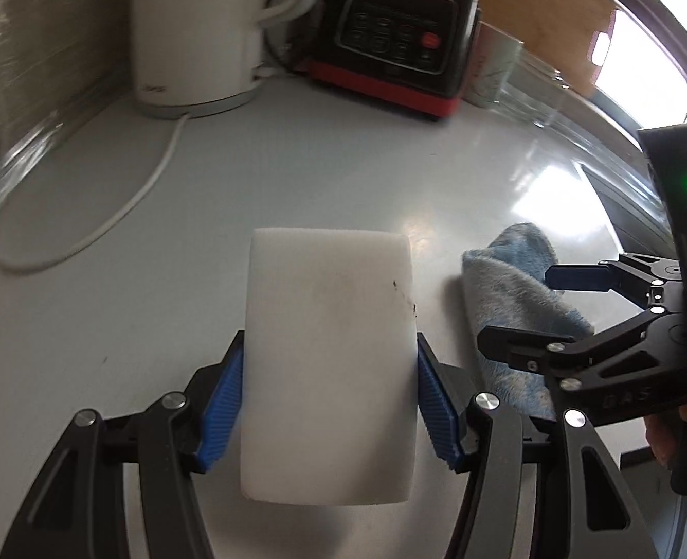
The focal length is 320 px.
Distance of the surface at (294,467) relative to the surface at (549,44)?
815 mm.

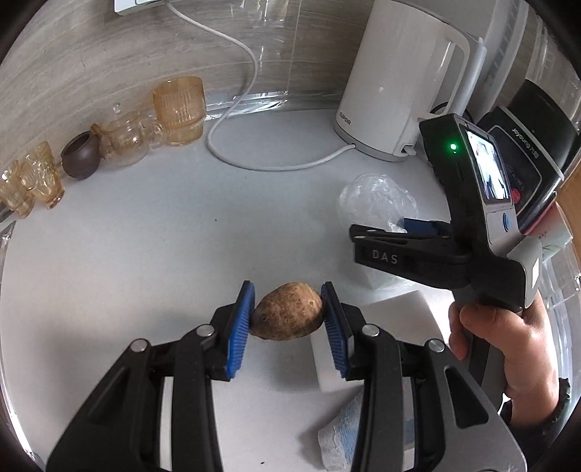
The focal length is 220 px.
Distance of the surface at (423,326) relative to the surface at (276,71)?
405 mm.

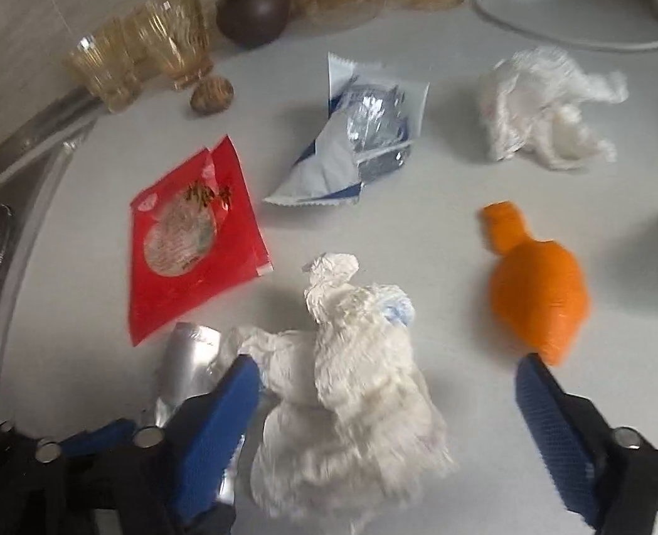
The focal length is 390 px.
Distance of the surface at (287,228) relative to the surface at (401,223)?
59 mm.

